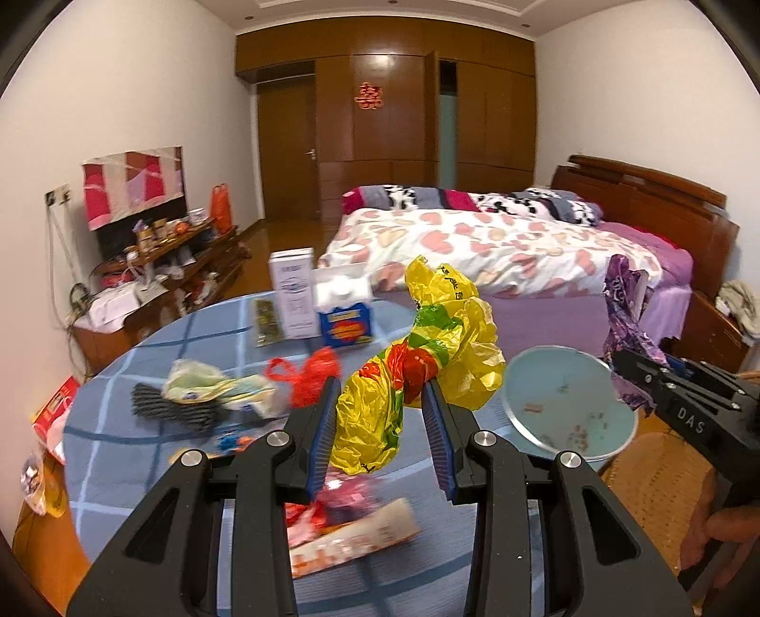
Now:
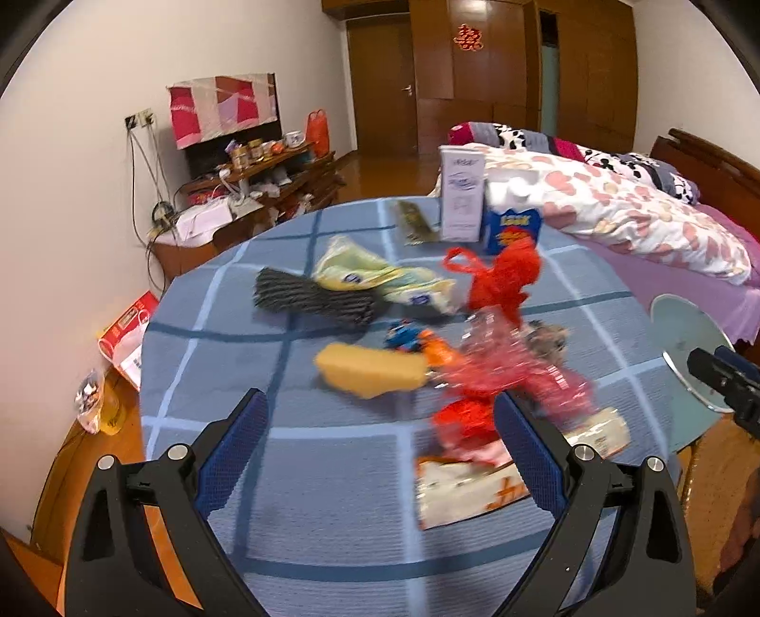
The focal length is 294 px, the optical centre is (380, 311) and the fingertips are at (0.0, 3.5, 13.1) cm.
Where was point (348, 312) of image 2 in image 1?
[193, 421]
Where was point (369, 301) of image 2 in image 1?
[208, 412]
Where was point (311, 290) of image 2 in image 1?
[167, 404]
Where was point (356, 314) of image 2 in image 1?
[198, 423]
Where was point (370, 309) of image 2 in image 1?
[209, 419]
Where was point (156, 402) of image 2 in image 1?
[77, 490]
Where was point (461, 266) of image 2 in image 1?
[280, 376]
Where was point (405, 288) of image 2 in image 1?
[238, 397]
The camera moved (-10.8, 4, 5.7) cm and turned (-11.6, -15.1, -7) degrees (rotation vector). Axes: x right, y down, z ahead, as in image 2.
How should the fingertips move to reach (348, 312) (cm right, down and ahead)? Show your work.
Same point in image 1: (193, 421)
Lens distortion: too large to triangulate
Depth by eye ≈ 26.3 cm
Right of the camera = (x - centre x) × depth / focal length = (348 - 380) × 26.3 / 294 = -2.9 cm
Down from the camera = (y - centre y) × depth / focal length = (312 - 311) × 26.3 / 294 = 0.1 cm
From the fingertips = (right, down, depth) - fingertips = (-2.9, 0.1, 26.3) - (0.0, 3.5, 13.1) = (-2.9, -3.4, 13.2) cm
If I closed now, would that point be between the fingertips? no
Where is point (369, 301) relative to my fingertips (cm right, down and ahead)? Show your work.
Same point in image 1: (208, 412)
Lens distortion: too large to triangulate
Depth by eye ≈ 26.5 cm
Right of the camera = (x - centre x) × depth / focal length = (369 - 380) × 26.5 / 294 = -1.0 cm
Down from the camera = (y - centre y) × depth / focal length = (301 - 311) × 26.5 / 294 = -0.9 cm
From the fingertips = (right, down, depth) - fingertips = (-1.0, -0.9, 26.5) - (0.0, 3.5, 13.1) = (-1.0, -4.4, 13.4) cm
If I closed now, would that point be between the fingertips? no
